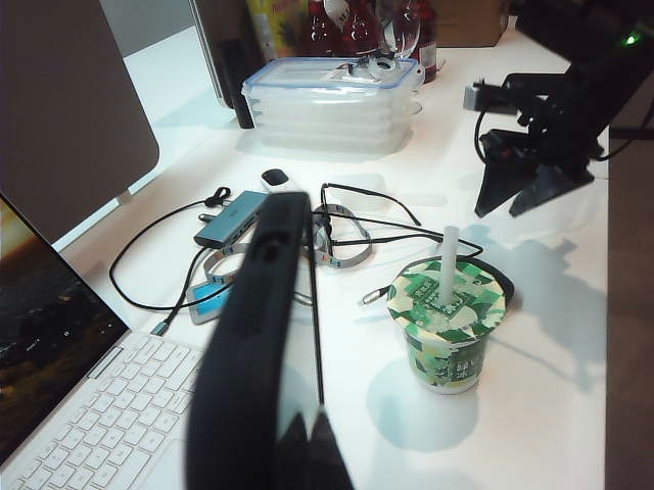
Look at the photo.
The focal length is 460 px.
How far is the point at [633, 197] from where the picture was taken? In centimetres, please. Roughly 179.6 centimetres.
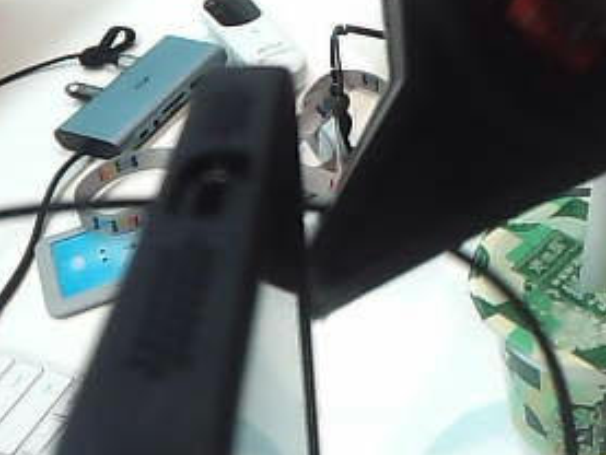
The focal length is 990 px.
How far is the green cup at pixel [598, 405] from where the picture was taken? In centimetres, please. Roughly 36.3 centimetres.
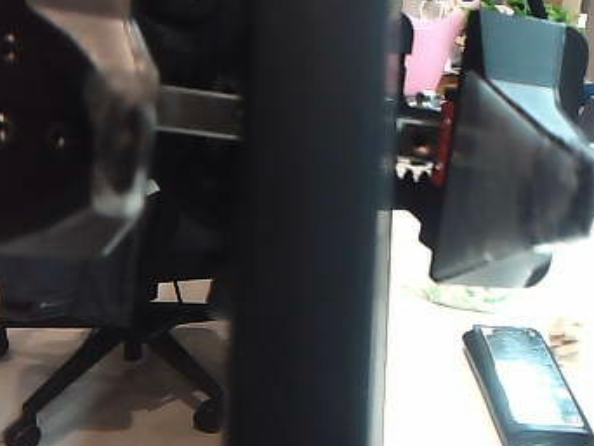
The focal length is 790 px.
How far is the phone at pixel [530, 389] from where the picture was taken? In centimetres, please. Roughly 71.8 centimetres.
